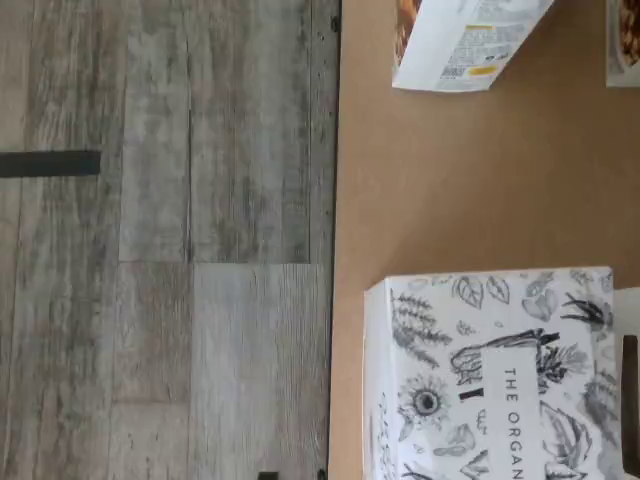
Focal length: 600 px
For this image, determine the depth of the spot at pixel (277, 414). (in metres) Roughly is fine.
0.42 m.
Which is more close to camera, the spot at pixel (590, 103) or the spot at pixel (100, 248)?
The spot at pixel (590, 103).
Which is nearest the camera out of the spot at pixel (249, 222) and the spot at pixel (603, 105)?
The spot at pixel (603, 105).
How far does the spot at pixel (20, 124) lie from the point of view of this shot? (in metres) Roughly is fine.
0.44 m.
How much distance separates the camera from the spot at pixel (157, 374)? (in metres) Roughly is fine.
0.42 m.
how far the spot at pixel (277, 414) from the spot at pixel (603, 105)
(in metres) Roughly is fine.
0.29 m.
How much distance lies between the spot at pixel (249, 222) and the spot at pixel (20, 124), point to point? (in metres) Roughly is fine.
0.18 m.
